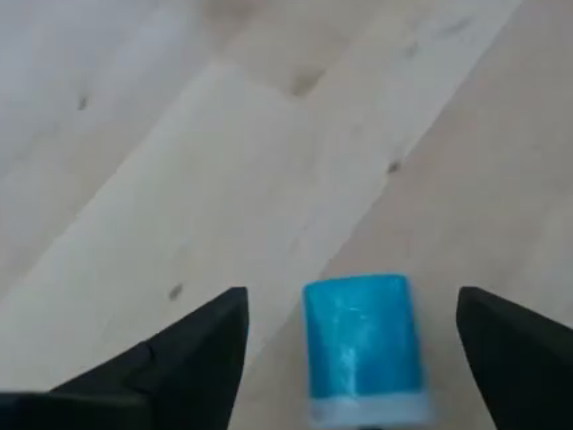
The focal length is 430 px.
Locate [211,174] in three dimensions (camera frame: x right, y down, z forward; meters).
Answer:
(-0.027, -0.015, 0.160)

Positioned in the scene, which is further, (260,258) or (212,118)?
(212,118)

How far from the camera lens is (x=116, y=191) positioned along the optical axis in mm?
168

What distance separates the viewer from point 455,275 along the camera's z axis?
0.410 ft

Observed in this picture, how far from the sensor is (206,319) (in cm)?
8.5

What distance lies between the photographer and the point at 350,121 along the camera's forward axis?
15.4 cm

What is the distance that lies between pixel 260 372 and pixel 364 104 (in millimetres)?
98

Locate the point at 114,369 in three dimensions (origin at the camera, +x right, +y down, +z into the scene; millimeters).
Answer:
(-26, 23, 66)

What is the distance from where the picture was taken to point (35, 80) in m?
0.203

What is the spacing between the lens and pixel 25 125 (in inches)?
7.62

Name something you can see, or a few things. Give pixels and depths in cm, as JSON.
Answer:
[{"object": "small blue roll", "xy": [365, 344], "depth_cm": 9.9}]

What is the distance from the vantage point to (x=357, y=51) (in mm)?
164

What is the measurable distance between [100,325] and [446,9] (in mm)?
170

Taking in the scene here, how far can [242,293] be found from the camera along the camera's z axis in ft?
0.341

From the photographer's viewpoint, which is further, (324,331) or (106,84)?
(106,84)

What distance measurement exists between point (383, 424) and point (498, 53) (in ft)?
0.423

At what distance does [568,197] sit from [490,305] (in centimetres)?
6.1

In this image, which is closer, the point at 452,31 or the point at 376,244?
the point at 376,244
